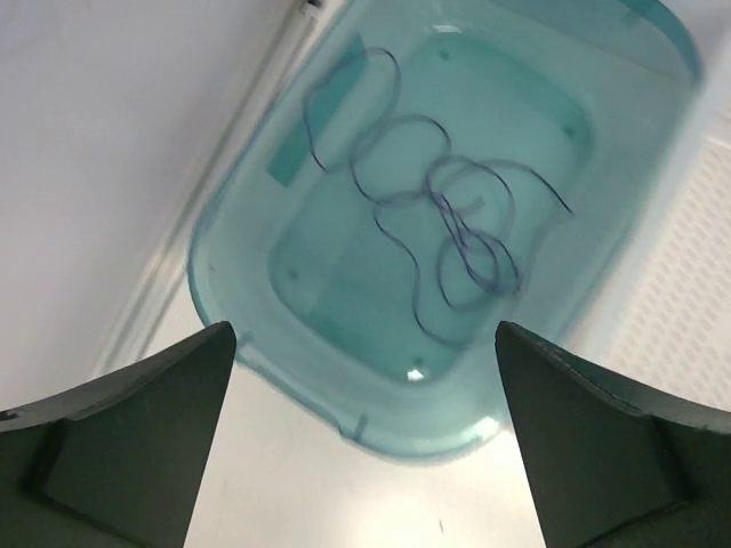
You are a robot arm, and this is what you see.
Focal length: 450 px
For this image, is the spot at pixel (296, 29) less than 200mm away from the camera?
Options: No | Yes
No
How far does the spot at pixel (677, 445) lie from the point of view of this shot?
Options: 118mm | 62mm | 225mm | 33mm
62mm
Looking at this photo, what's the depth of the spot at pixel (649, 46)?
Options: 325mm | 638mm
325mm
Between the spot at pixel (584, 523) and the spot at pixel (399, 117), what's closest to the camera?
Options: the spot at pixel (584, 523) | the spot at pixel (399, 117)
the spot at pixel (584, 523)
